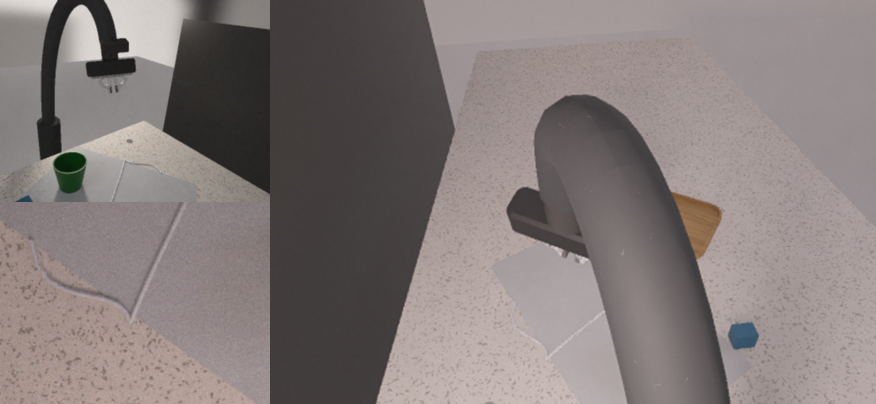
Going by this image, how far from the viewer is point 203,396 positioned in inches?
15.05

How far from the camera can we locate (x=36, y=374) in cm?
41.2

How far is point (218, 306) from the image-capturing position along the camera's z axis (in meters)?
0.369

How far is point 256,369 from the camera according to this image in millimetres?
370

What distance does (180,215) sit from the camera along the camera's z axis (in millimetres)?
363

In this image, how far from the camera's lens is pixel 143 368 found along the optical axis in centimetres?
39.0

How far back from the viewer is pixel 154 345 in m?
0.385

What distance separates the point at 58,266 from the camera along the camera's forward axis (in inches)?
15.51

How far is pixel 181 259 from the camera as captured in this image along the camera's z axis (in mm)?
371
